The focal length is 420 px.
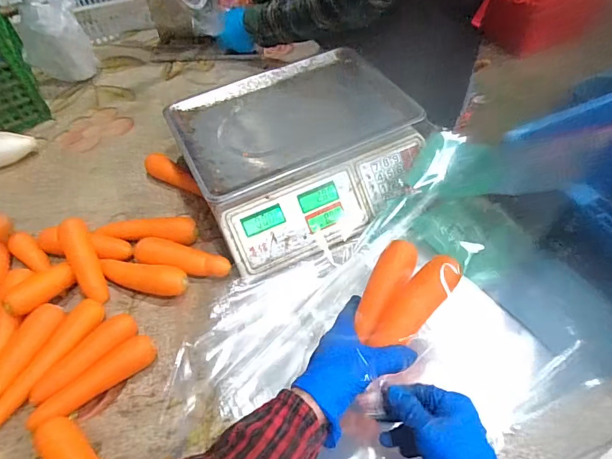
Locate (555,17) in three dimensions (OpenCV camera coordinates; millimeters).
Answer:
(1022, -871, 1720)

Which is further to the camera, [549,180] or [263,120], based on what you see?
[263,120]

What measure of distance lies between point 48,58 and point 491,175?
2.670ft

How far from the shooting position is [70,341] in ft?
1.68

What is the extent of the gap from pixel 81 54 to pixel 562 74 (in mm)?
1740

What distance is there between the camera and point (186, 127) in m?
0.62

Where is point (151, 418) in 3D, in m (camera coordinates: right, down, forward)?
(-0.176, 0.214, 0.476)

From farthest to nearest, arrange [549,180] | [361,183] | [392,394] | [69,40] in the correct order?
[69,40], [361,183], [549,180], [392,394]

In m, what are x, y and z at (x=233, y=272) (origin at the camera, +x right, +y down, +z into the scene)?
(-0.098, 0.058, 0.568)

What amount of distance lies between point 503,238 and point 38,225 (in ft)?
2.20

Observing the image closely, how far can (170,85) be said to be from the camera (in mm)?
842

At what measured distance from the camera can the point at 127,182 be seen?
2.252 ft

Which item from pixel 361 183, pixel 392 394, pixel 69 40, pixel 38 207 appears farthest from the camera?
pixel 69 40

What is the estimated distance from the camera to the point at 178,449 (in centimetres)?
45.1

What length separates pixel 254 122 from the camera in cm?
62.6

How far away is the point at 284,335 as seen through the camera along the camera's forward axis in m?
0.51

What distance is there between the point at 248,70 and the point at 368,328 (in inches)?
26.00

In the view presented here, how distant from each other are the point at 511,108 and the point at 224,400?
6.030ft

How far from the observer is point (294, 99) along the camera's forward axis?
2.113 ft

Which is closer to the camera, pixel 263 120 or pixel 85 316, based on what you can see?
pixel 85 316

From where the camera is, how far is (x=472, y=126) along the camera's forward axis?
1.92 m

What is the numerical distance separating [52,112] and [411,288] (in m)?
0.76
